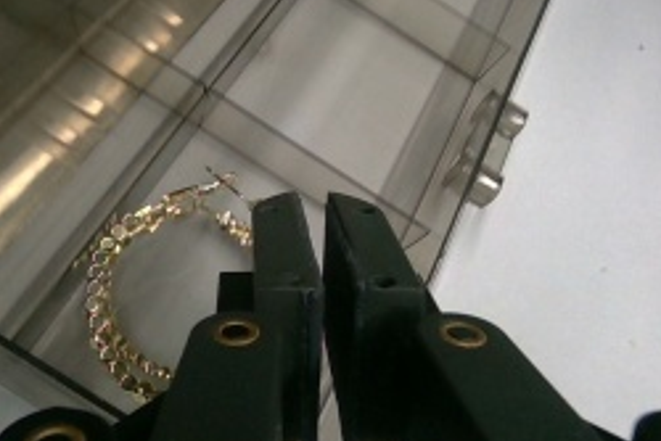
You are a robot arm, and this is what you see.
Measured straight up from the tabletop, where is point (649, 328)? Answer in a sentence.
Measured up from the tabletop, point (649, 328) is at 0 mm.
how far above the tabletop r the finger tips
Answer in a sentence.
To bring its tips level with the tabletop, the hand must descend 36 mm.
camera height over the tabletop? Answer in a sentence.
The camera is 139 mm above the tabletop.
